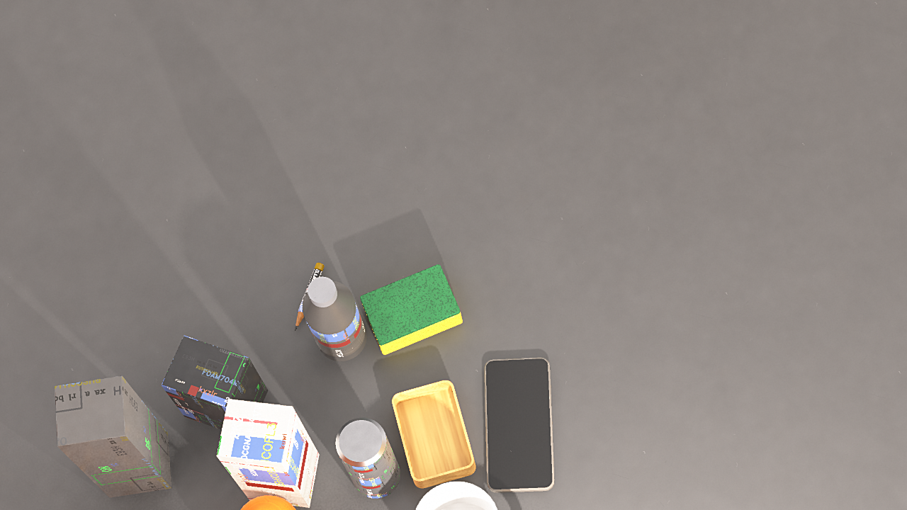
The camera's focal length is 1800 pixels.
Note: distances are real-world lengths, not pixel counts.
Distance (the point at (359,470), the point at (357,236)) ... 1ft
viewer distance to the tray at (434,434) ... 7ft
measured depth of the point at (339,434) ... 6ft
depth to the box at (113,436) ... 6ft
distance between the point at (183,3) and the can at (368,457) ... 2ft
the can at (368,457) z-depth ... 6ft
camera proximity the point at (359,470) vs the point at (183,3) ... The point at (359,470)
